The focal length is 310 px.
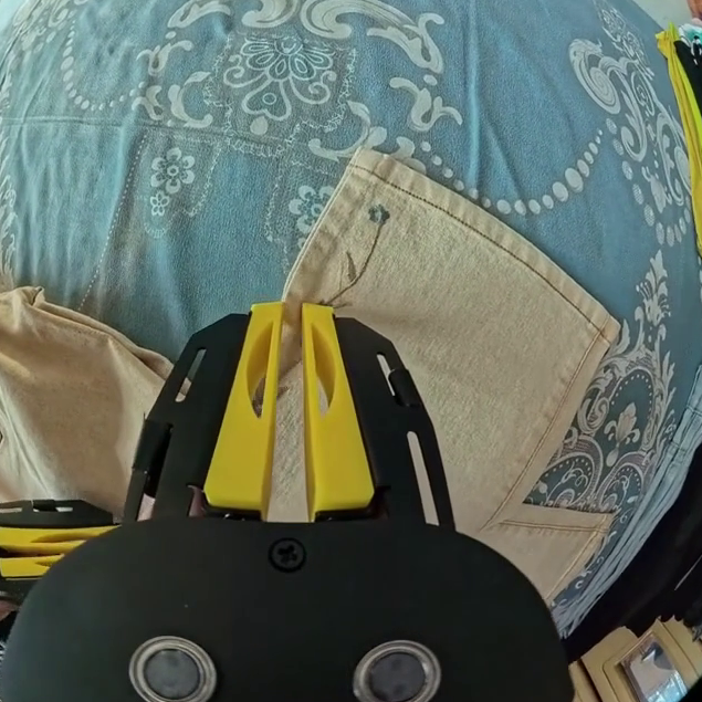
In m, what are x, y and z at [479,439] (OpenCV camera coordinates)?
(0.087, 0.060, 0.200)

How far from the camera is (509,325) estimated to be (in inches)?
7.49

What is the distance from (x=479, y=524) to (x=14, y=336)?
36.3 cm

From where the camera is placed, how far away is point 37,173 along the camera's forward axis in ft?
0.469

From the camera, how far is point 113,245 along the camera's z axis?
0.164 meters

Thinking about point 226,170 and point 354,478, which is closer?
point 354,478

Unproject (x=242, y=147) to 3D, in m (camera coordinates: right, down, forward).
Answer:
(-0.065, -0.130, 0.161)

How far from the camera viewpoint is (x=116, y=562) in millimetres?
37

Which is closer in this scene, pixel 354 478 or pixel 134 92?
pixel 354 478

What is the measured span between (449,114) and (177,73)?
0.203 meters

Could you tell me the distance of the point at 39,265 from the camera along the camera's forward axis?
0.525 ft

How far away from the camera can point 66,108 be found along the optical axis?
0.134m

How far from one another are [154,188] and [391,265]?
16.7 centimetres

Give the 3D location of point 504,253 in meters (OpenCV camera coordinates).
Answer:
(0.101, -0.059, 0.183)

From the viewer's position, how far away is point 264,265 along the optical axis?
0.176 metres

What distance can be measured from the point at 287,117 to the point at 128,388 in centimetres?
21.0

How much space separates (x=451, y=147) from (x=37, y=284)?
338 mm

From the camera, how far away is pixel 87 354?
0.156m

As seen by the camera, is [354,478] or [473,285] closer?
[354,478]

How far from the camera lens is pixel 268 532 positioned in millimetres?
50

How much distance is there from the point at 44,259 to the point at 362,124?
268mm
